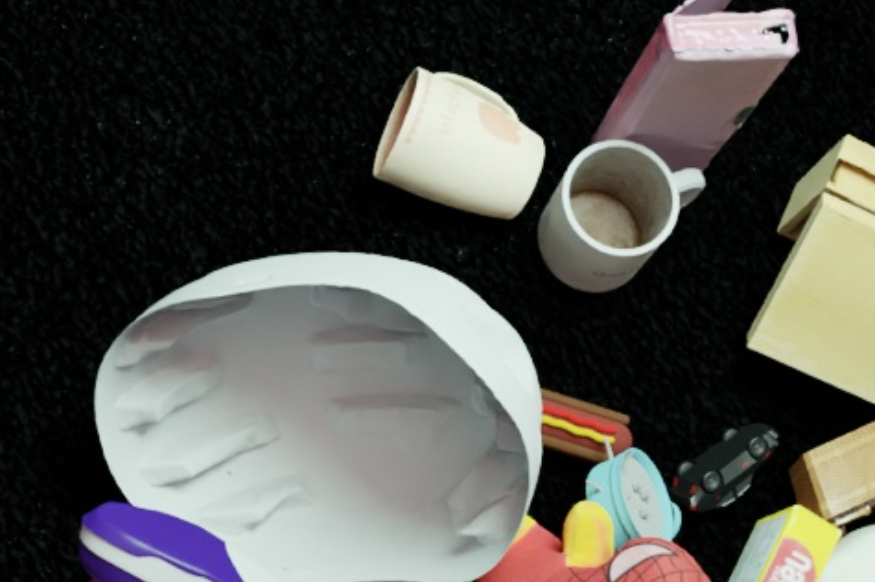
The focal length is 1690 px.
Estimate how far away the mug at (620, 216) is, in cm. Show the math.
Edge pixels: (651, 149), (560, 282)
Real span ≈ 11.7 cm
Span in the image = √((651 - 560)² + (282 - 149)²) = 161 px
Depth = focal length · real span / span in the image = 1690 · 11.7 / 161 = 122.8 cm
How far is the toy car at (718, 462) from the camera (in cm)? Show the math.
Edge pixels: (677, 503), (777, 433)
Real span ≈ 9.0 cm
Span in the image = √((777 - 677)² + (503 - 433)²) = 122 px
Depth = focal length · real span / span in the image = 1690 · 9.0 / 122 = 124.7 cm
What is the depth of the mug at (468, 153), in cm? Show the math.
Edge pixels: (389, 117), (541, 174)
Real span ≈ 11.7 cm
Span in the image = √((541 - 389)² + (174 - 117)²) = 162 px
Depth = focal length · real span / span in the image = 1690 · 11.7 / 162 = 122.1 cm
